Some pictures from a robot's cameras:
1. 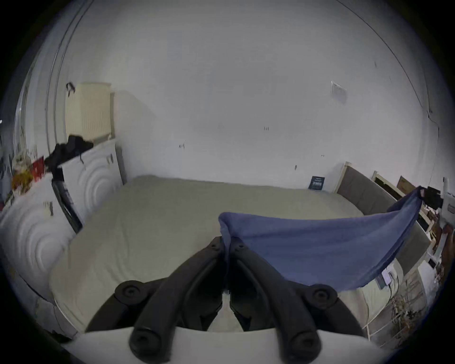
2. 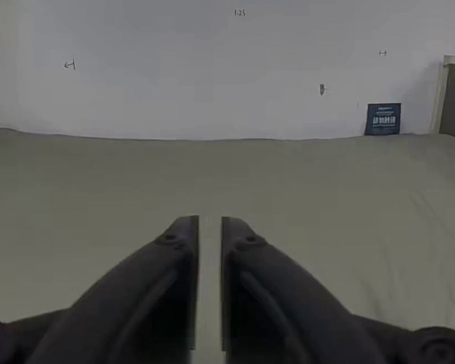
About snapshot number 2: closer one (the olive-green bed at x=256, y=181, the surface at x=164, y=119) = The olive-green bed at x=256, y=181.
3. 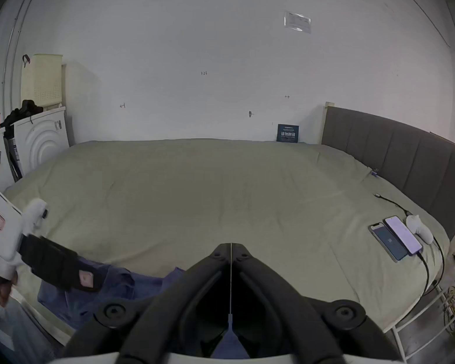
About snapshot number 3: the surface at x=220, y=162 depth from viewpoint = 0.724 m.
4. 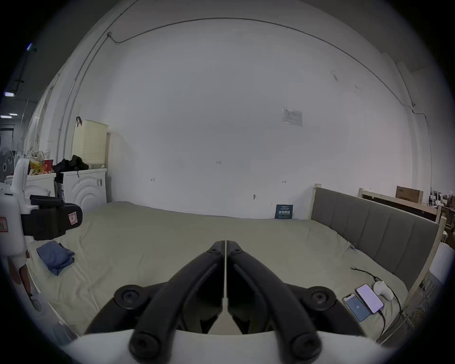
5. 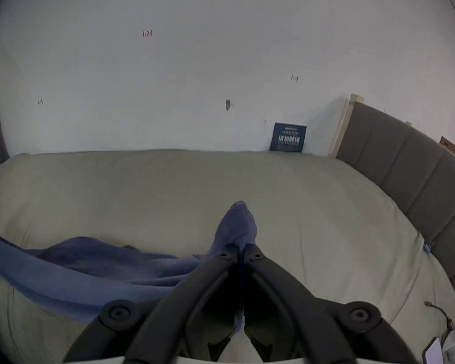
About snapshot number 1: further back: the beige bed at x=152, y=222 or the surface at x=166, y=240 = The beige bed at x=152, y=222.
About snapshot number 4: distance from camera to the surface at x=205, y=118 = 1.132 m.
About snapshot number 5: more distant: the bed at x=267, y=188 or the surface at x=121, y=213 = The bed at x=267, y=188.
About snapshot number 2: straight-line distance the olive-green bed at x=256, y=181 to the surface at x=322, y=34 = 0.642 m.
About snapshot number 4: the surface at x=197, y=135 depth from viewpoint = 1.150 m.
